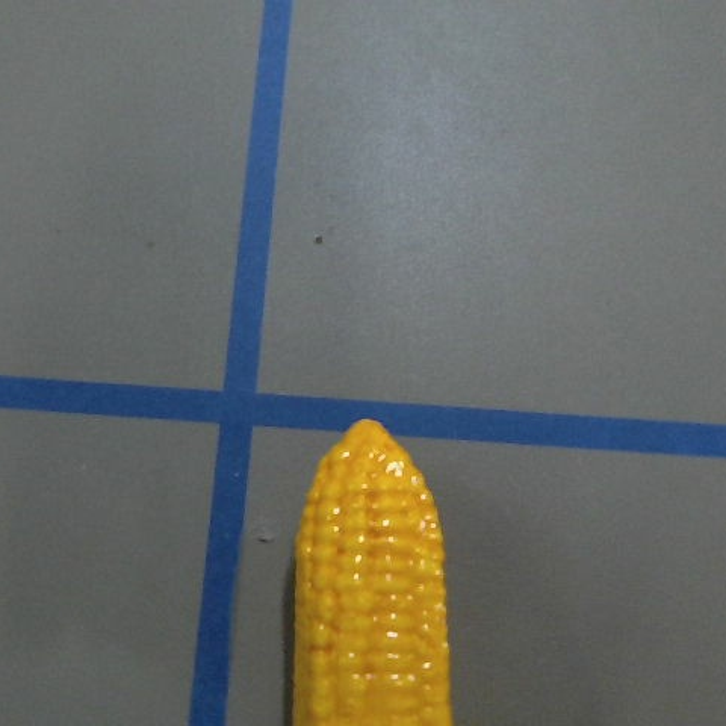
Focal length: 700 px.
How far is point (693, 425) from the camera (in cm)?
20.9
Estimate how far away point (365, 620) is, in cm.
16.0
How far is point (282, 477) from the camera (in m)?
0.206
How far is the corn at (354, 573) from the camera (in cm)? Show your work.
True size ~ 3.5 cm
Edges: (297, 573), (442, 573)
Apparent size = 442 - 297 = 145 px
Distance from the camera = focal length * true size / apparent size = 700 * 3.5 / 145 = 16.9 cm
